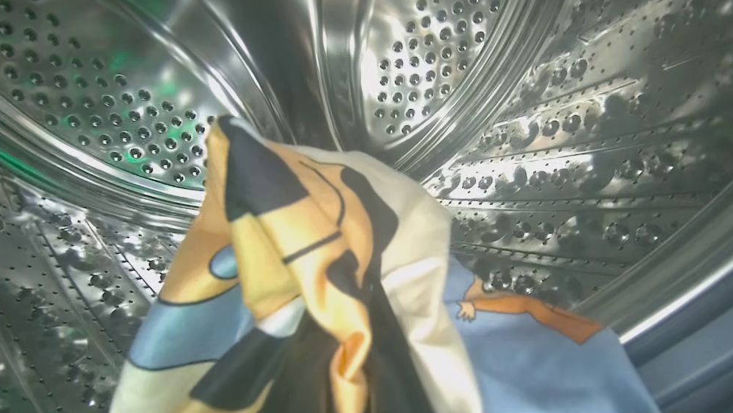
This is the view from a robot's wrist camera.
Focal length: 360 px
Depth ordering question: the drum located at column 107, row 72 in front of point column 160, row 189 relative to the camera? yes
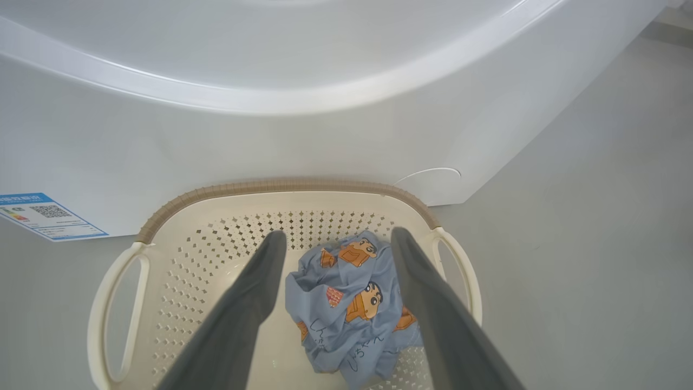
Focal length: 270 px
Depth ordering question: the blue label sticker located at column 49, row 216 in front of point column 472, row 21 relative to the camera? no
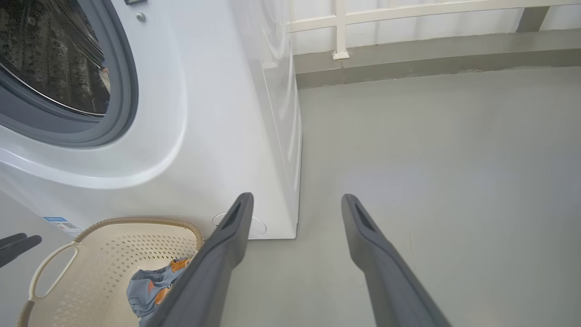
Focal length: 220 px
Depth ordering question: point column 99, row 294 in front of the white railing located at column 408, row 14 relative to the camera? yes
